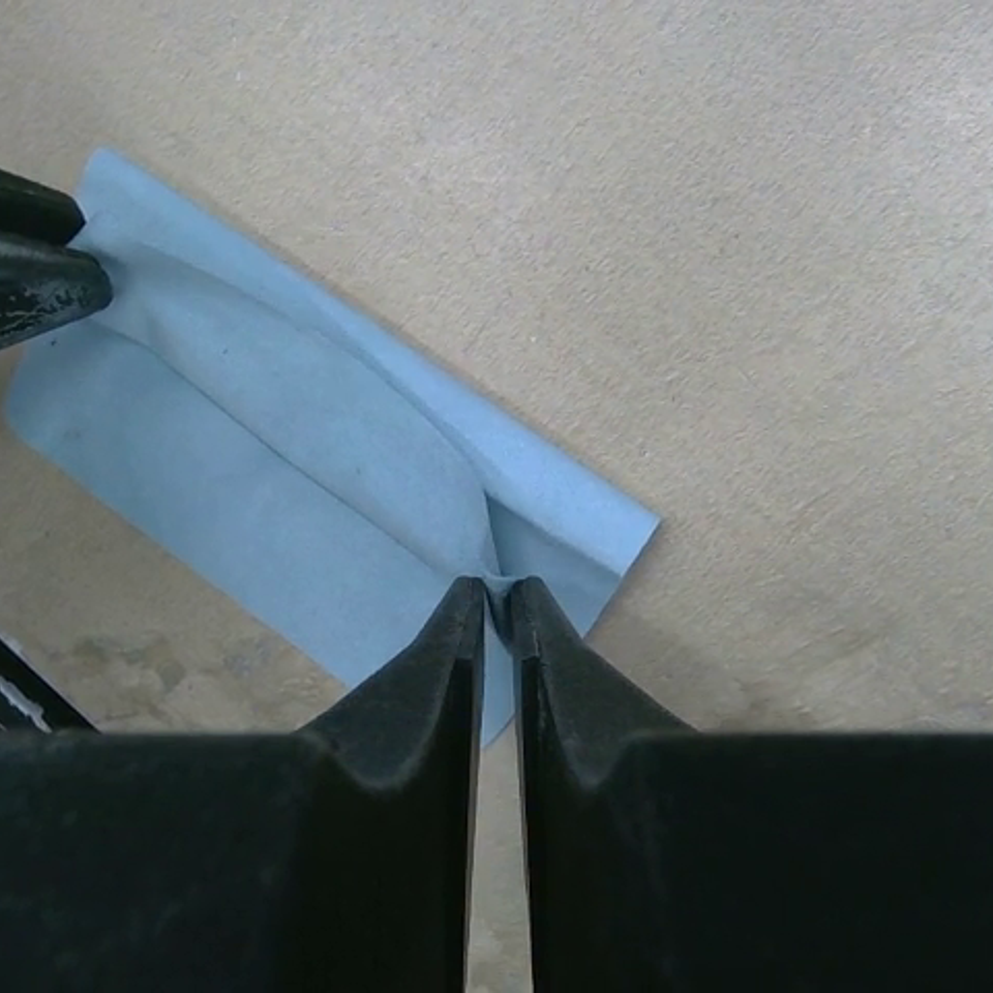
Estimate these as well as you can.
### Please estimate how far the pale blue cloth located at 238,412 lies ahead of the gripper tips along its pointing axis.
About 4.1 centimetres, forward only.

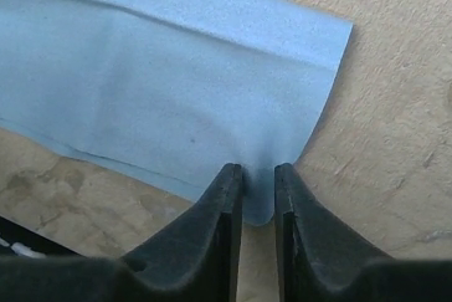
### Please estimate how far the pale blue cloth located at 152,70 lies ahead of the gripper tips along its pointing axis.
About 2.6 centimetres, forward only.

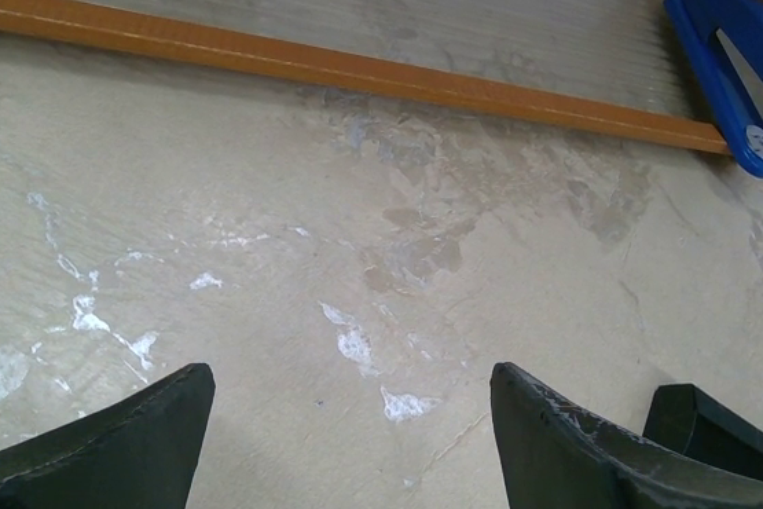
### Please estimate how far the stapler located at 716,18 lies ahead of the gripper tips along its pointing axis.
About 29.1 centimetres, forward only.

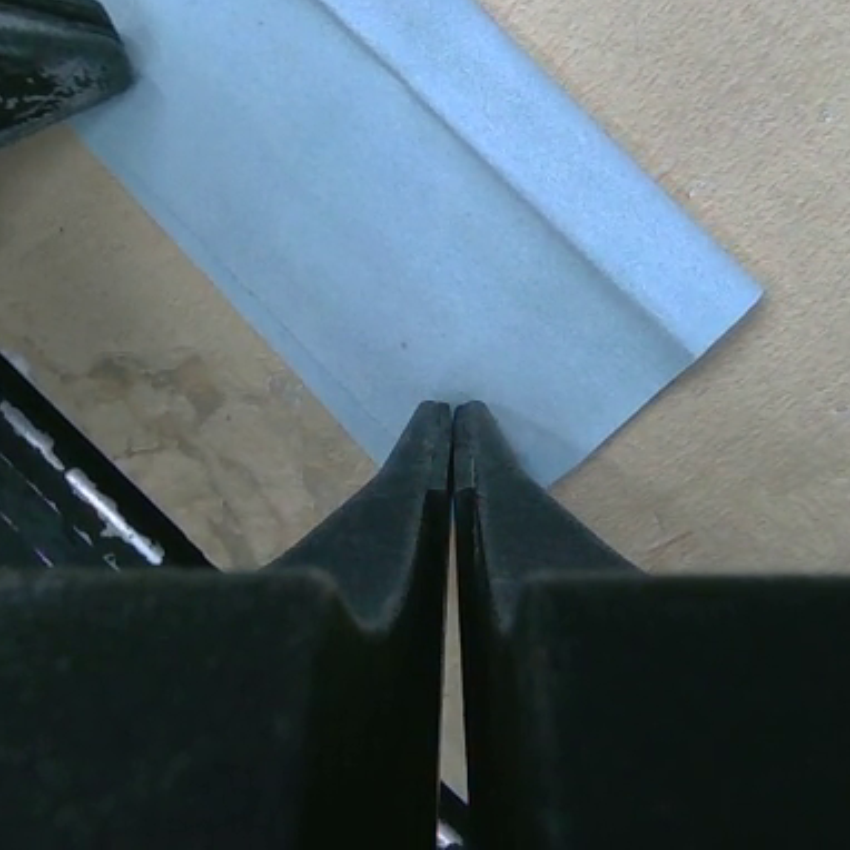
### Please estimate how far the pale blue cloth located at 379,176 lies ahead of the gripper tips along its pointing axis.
About 3.2 centimetres, forward only.

